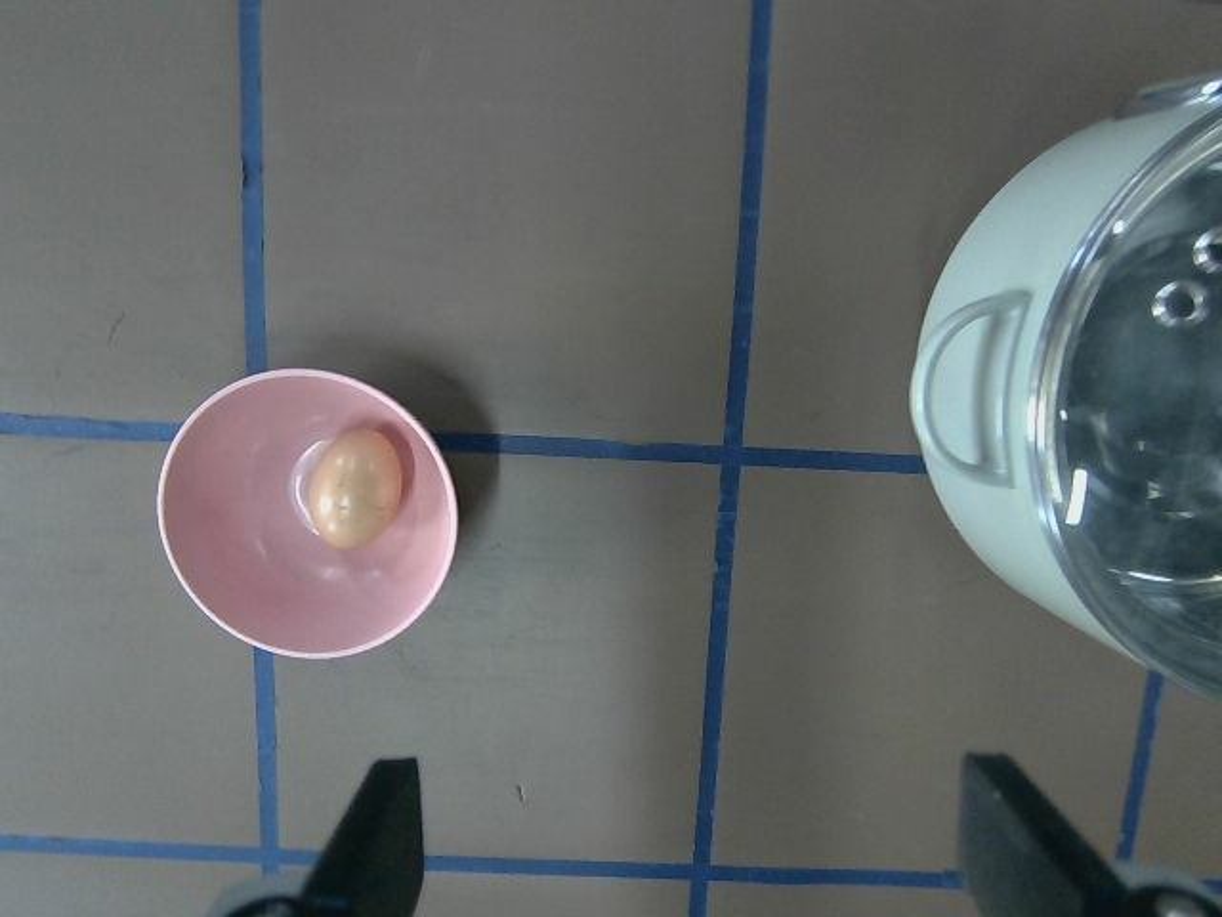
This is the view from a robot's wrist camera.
Input: Is the egg too wide for the fingers, given they open to 8 centimetres? (Y/N)
Output: N
Input: Looking at the picture, is the small pink bowl @ (x=291, y=593) down or up from the pot @ (x=1066, y=377)? Just say which.
Output: Down
Input: In this image, would the lid be right or left of the egg?
Output: Right
Input: Across the image, toward the pot @ (x=1066, y=377), which way does the egg need to go? Left or right?
Output: Right
Input: Which side of the image would the small pink bowl @ (x=291, y=593) move toward on its way to the lid, the left or the right?
Output: Right
Input: Toward the small pink bowl @ (x=291, y=593) in the image: is the lid moved up or down?
Output: Down
